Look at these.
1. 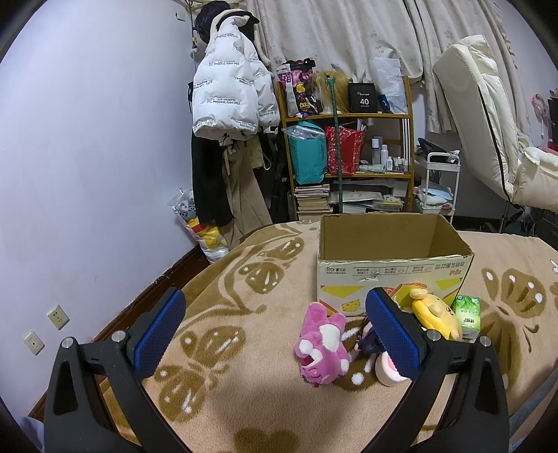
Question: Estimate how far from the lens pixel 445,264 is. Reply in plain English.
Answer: Around 9.2 inches.

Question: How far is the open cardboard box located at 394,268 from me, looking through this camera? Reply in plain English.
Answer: Approximately 9.8 inches.

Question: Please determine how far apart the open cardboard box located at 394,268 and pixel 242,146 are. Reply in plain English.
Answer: 40.0 inches

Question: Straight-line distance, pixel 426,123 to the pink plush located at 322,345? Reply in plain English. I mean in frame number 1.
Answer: About 56.6 inches.

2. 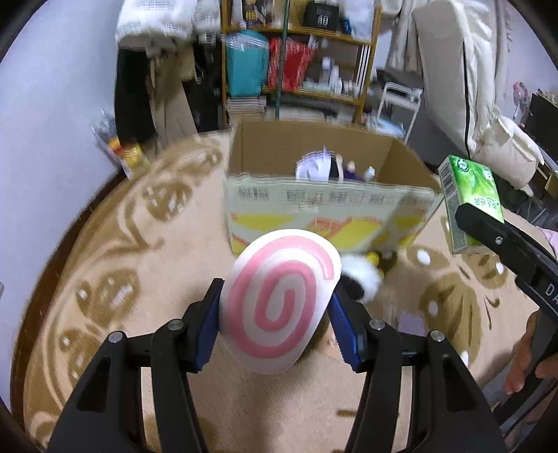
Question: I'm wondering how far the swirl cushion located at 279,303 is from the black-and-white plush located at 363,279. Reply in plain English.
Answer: ~5.3 inches

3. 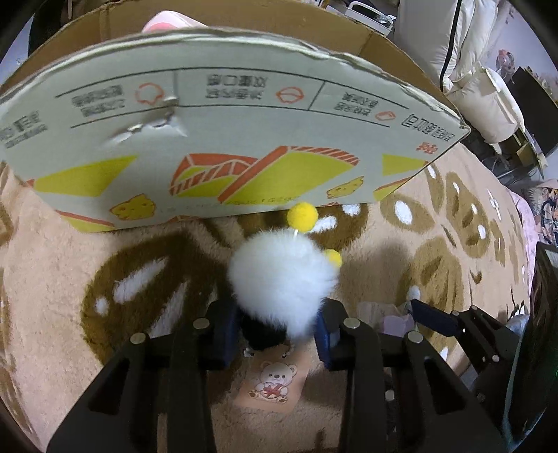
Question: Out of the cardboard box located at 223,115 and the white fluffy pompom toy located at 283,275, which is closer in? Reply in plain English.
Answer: The nearer one is the cardboard box.

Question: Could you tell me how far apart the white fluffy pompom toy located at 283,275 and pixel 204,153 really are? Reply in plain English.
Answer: That's roughly 2.3 inches.

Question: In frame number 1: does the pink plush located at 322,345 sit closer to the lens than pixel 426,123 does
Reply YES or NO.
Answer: YES

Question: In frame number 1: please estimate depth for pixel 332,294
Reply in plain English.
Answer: It's about 11.3 inches away.

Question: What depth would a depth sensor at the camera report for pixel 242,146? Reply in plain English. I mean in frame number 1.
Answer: The depth is 42.5 inches.

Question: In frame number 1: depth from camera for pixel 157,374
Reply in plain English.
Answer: Somewhere near 9.5 inches.

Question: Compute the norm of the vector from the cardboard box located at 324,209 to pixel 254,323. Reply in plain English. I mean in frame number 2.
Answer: Looks like 5.1 inches.

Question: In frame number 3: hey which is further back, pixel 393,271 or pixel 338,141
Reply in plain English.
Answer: Pixel 393,271 lies farther out.

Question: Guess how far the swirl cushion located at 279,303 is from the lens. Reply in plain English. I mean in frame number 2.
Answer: Its depth is about 3.8 inches.

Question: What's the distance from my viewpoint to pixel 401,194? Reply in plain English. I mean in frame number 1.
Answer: Depth: 42.9 inches.

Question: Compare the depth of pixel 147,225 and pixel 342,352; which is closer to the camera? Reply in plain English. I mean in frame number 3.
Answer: Looks like pixel 342,352.

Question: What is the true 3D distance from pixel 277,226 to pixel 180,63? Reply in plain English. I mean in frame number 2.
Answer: Looks like 39.8 inches.

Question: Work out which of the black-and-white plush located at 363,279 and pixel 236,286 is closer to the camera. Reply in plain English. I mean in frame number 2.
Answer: The nearer one is pixel 236,286.

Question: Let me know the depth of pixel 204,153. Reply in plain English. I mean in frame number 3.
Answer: Maybe 2.8 inches.

